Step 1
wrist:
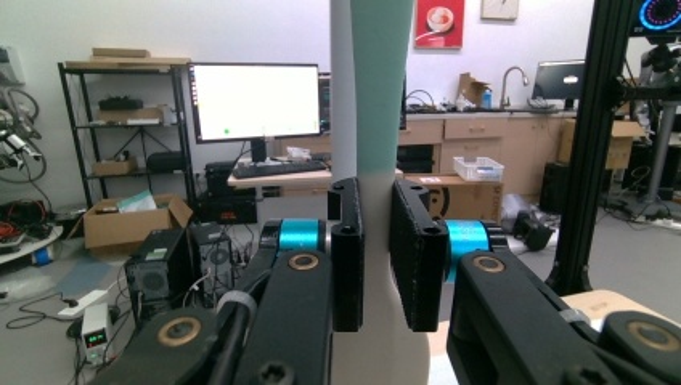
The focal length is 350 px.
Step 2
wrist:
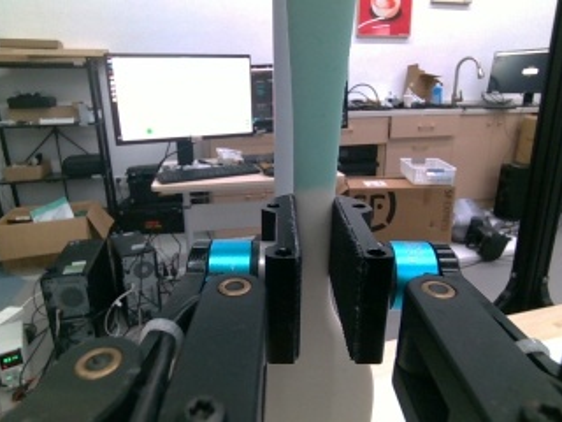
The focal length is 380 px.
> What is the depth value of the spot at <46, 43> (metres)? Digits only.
2.52
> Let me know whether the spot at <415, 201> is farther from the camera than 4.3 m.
No
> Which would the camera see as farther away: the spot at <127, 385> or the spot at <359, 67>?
spot at <359, 67>
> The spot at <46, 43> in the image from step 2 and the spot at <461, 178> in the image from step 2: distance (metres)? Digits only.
3.18
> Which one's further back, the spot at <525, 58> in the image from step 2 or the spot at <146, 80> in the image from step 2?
spot at <525, 58> in the image from step 2
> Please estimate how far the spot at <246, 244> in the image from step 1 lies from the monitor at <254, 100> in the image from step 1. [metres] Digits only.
1.13
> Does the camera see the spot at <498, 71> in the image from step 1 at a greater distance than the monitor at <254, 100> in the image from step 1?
Yes
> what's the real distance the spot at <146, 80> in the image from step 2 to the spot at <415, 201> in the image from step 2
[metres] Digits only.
1.34
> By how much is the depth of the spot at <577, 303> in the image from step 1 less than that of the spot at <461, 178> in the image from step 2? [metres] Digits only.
2.44
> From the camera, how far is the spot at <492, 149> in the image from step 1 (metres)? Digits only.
2.95
